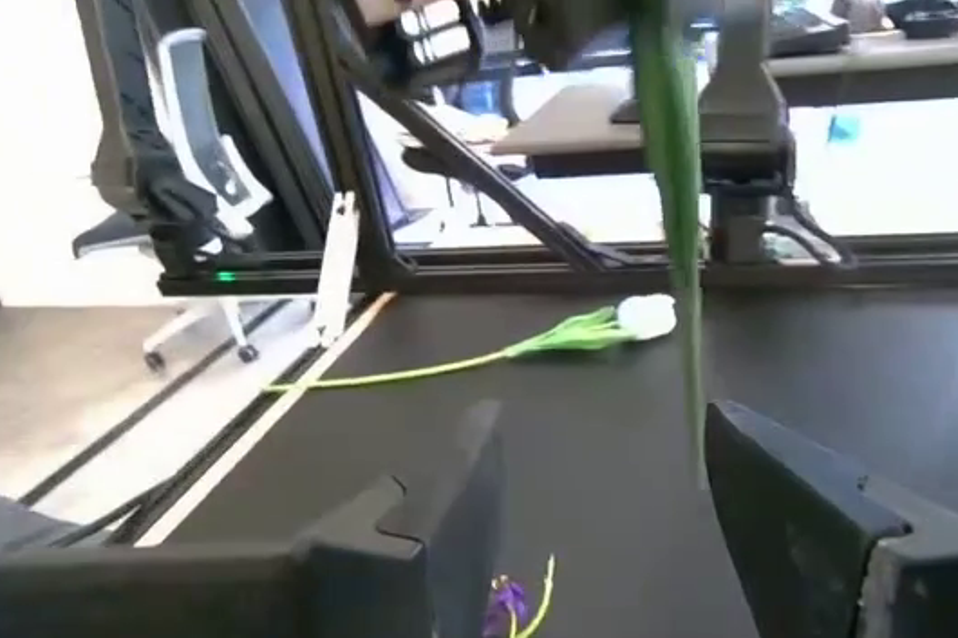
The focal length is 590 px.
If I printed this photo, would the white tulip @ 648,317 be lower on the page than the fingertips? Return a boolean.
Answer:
False
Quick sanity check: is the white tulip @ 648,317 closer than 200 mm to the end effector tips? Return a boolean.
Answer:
False
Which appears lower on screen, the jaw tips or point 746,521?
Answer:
Point 746,521
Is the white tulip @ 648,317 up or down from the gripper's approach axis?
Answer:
Down
